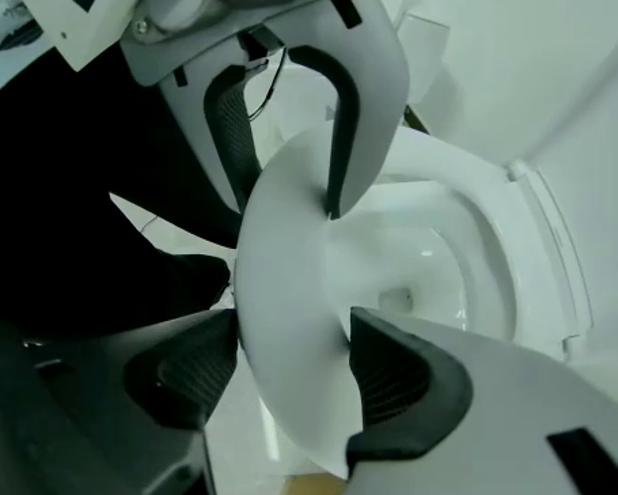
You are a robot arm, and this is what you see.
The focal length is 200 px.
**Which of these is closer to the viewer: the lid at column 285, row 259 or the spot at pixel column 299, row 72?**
lid at column 285, row 259

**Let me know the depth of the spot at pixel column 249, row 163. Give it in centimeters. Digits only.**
12.2

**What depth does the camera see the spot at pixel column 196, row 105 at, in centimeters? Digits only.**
7.4

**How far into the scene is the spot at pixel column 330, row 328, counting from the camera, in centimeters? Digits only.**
10.3

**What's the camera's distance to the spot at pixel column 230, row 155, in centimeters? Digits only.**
10.3

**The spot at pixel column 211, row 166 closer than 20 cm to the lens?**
Yes

